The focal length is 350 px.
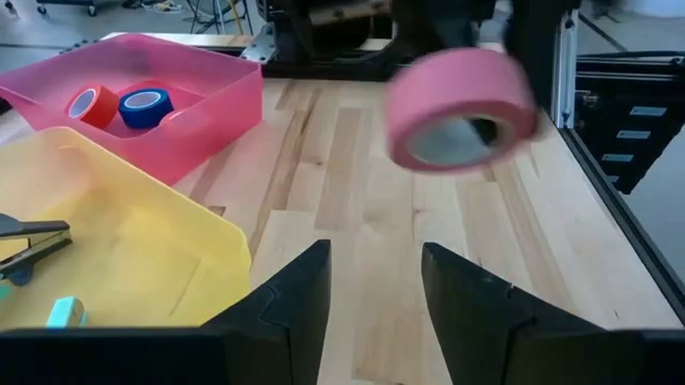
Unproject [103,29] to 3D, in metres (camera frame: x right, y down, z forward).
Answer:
(-2.196, -1.508, 3.105)

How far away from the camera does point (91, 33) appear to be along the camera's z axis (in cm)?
302.0

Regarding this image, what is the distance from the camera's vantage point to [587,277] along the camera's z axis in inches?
10.69

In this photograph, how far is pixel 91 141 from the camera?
29.5cm

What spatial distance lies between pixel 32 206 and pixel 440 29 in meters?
0.386

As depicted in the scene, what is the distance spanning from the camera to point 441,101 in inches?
5.00

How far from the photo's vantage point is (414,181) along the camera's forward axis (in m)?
0.357

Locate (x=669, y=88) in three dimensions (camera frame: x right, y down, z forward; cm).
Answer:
(45.6, -15.1, 48.3)

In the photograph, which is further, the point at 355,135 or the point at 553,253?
the point at 355,135

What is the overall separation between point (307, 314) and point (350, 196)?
270 millimetres

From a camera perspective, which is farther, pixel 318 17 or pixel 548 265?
pixel 548 265

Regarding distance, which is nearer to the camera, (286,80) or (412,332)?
(412,332)

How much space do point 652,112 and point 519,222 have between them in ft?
1.227

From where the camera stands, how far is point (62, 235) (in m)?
0.289

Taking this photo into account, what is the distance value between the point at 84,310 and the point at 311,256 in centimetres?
24.2

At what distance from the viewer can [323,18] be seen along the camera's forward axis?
17.6 centimetres

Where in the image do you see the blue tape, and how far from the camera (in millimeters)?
(143,105), 420 millimeters

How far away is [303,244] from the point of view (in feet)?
0.977

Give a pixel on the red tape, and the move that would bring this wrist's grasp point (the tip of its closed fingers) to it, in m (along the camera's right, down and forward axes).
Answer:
(90, 105), offset (-0.304, -0.123, 0.285)
